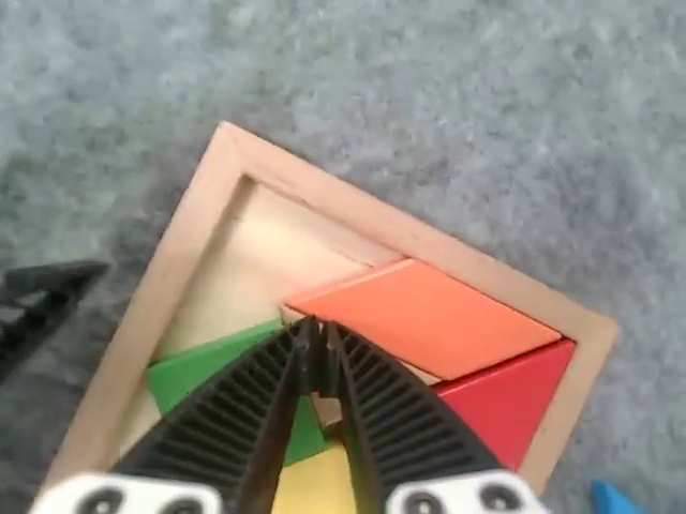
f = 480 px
Tell me the distance from the camera to the wooden tray at column 204, row 203. Report lengths in cm. No need to be exact. Format: JSON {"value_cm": 12}
For this image, is the spot at column 259, row 317 less than 8.8 cm away from the camera? Format: JSON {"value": false}
Length of the straight line joining the spot at column 511, row 320 and the spot at column 49, row 443 in cm? No need to be exact. Format: JSON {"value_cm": 13}
Need depth of the spot at column 511, row 320 from the camera. Report lengths in cm. No need to be exact. Format: JSON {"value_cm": 14}
Between the spot at column 26, row 102 and the wooden tray at column 204, row 203, what's the distance in cm? No need to be exact. Format: JSON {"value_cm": 5}
Please tell me the depth of the spot at column 26, row 102 as seen from the camera. Report lengths in cm. No need to be exact. Format: JSON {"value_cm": 12}
In this picture, how far from the camera is the spot at column 178, row 185 in cm? No need to be exact. Format: JSON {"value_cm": 13}
How much is the distance from the spot at column 496, row 232 to the spot at column 178, row 185 in cm? No need to be exact. Format: JSON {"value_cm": 9}
